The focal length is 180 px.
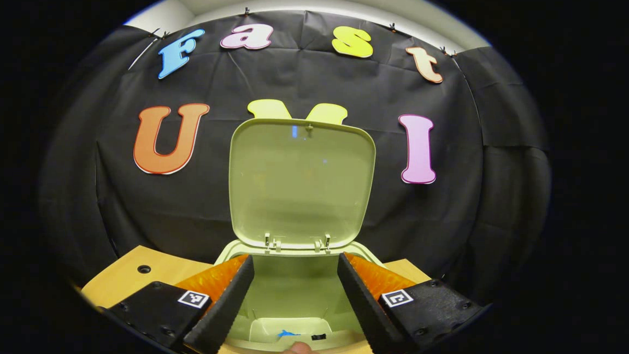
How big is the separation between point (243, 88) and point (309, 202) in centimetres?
52.0

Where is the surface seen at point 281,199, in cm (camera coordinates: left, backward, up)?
(4.0, -20.6, -3.0)

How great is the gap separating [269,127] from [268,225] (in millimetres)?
138

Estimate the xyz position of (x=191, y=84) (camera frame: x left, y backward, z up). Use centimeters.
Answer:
(43.0, -43.0, 39.2)

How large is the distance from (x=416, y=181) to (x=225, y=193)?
0.647 m

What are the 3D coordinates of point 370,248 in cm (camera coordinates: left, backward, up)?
(-21.7, -58.4, -29.9)

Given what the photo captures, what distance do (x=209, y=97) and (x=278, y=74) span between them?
10.14 inches

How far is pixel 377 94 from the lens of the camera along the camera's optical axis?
57.2 cm

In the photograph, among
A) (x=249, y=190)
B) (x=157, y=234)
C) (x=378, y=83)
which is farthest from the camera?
(x=378, y=83)

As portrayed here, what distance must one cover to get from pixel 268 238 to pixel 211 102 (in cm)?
53.5

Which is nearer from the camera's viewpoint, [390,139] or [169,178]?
[169,178]

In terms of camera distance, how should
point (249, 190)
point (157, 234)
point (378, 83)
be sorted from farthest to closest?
point (378, 83)
point (157, 234)
point (249, 190)

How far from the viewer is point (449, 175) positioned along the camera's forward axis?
526 millimetres

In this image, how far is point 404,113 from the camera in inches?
21.95

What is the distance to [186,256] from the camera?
43.8 centimetres

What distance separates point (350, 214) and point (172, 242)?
0.612m

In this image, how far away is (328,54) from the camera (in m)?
0.556

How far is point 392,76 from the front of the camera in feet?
1.817

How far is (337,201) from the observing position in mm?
217

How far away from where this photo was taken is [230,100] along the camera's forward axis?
480 mm

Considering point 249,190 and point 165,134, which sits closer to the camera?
point 249,190

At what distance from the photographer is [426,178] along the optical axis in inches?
21.79
